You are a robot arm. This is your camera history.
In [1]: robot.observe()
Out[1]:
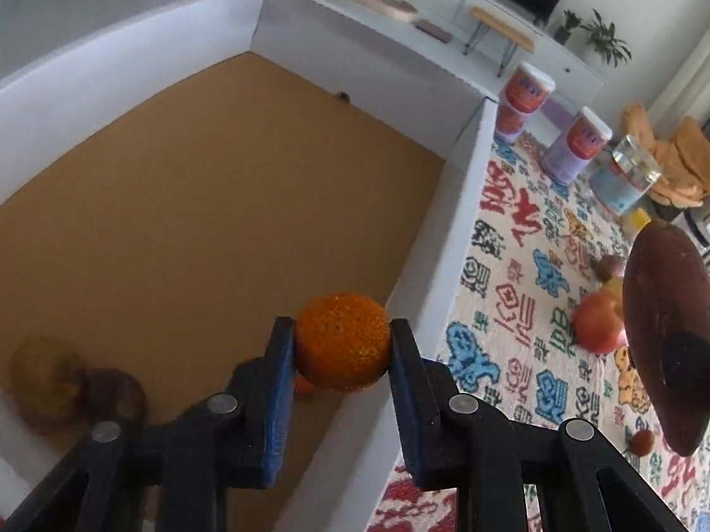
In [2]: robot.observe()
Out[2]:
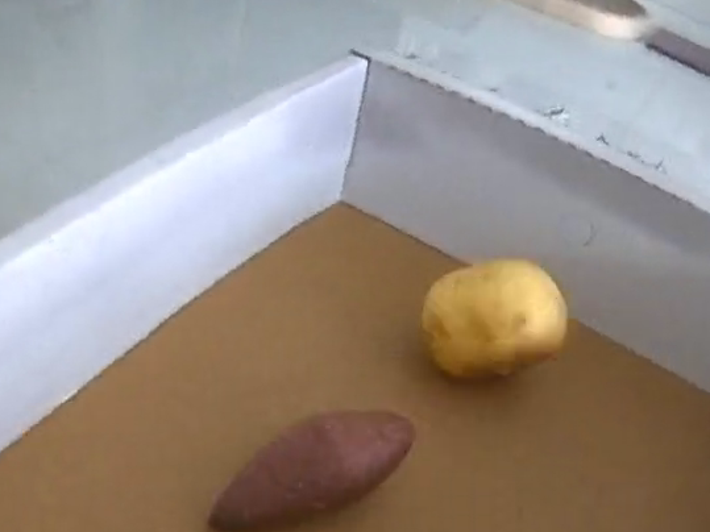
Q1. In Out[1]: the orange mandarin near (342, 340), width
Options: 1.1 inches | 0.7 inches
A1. 1.1 inches

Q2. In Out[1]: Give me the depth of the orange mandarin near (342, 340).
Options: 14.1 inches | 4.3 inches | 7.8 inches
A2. 4.3 inches

